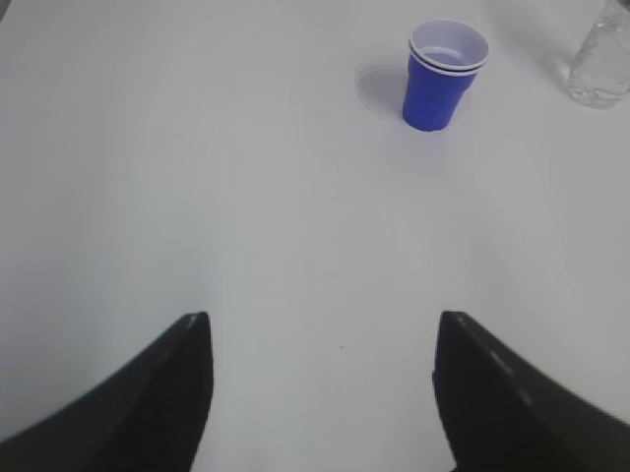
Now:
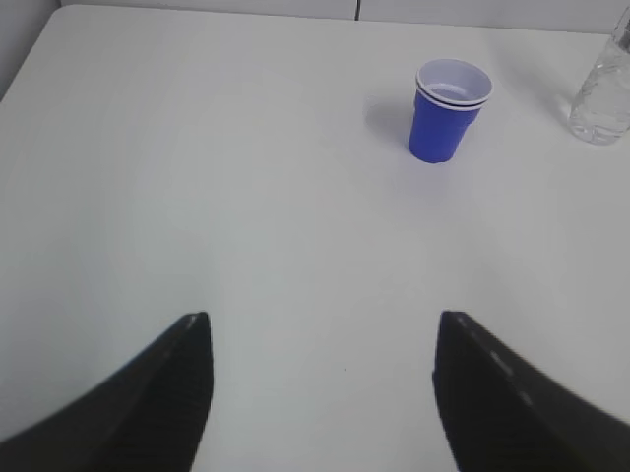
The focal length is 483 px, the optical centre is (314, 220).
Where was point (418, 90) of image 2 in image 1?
[412, 55]
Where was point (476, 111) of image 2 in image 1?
[473, 76]
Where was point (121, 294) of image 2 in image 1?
[110, 277]
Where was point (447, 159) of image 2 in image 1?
[443, 127]
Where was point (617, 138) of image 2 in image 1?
[617, 100]
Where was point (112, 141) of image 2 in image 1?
[94, 116]
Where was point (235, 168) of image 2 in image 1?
[223, 142]
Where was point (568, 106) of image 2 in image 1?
[567, 68]
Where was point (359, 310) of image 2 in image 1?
[355, 286]
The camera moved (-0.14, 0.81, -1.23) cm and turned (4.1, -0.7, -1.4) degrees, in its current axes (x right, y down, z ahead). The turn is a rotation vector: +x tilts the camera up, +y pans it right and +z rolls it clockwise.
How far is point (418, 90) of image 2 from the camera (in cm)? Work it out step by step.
In image 1: (412, 55)
Lens distortion: small
Corrected for the turn = (412, 55) rotated by (-4.1, 0.7, 1.4) degrees = (420, 95)
Shift in y = 95 - 90 = 5 px, too small to triangulate
Estimated depth ≈ 47.2 cm
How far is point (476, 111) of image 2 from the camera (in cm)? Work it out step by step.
In image 1: (473, 76)
Lens distortion: small
Corrected for the turn = (473, 76) rotated by (-4.1, 0.7, 1.4) degrees = (480, 116)
Shift in y = 116 - 111 = 5 px, too small to triangulate
Estimated depth ≈ 47.0 cm
